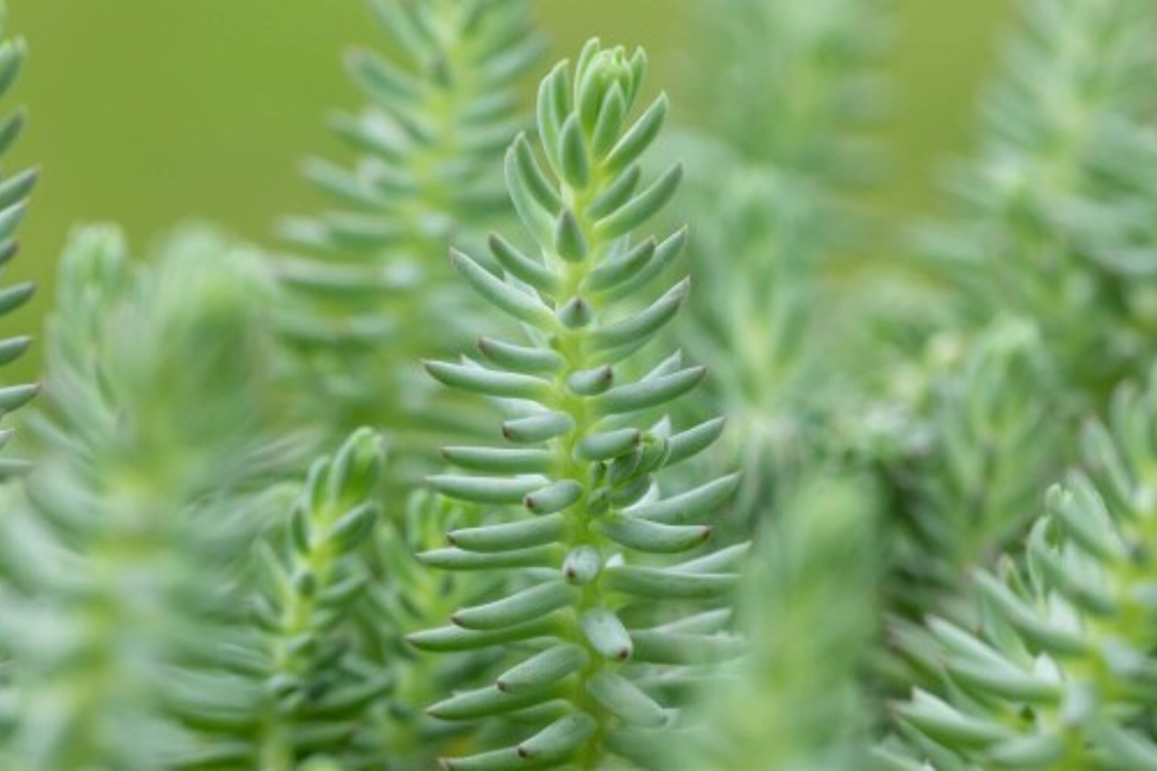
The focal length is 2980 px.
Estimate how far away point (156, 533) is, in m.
0.208
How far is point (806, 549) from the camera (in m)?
0.205
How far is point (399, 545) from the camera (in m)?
0.281
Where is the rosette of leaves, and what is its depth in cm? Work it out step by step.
Location: (579, 452)
Edges: (572, 765), (593, 42)
Size in pixels = √((593 − 572)² + (765 − 42)²) = 723 px
Real size ≈ 6.2 cm
Depth = focal length × real size / size in pixels = 2980 × 6.2 / 723 = 25.6 cm
